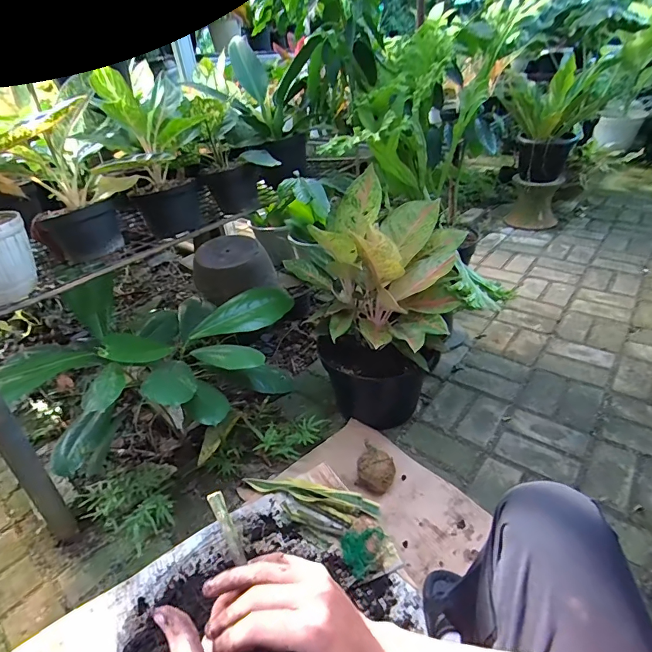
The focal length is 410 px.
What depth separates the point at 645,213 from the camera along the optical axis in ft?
7.480

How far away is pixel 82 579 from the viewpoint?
0.880 m

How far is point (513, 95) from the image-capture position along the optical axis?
84.01 inches

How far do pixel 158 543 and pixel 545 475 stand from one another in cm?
91.3

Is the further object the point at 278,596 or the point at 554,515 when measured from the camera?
the point at 554,515

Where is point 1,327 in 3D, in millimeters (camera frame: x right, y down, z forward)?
(-1297, 6, 1639)

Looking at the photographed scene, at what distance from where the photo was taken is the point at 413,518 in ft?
3.026

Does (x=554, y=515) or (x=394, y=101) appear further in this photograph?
(x=394, y=101)

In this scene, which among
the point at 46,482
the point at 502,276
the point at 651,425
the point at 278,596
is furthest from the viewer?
the point at 502,276

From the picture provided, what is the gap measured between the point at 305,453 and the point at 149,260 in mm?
1570

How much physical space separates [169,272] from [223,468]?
1372mm

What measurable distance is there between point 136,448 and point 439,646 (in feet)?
3.493

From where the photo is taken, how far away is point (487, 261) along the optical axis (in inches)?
78.19

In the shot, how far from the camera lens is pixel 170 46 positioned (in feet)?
5.402

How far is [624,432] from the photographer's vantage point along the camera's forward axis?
107.2cm

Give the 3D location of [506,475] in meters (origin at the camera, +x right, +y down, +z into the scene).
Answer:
(0.440, 0.364, 1.000)

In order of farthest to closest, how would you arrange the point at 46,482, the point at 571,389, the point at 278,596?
1. the point at 571,389
2. the point at 46,482
3. the point at 278,596

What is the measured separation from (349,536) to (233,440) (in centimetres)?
41.5

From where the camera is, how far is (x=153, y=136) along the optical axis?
866 mm

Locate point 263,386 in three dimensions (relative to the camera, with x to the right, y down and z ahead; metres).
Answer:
(-0.158, 0.152, 1.040)

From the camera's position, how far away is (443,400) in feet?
4.037

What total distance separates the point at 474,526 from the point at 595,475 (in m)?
0.336

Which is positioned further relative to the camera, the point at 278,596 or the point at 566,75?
the point at 566,75
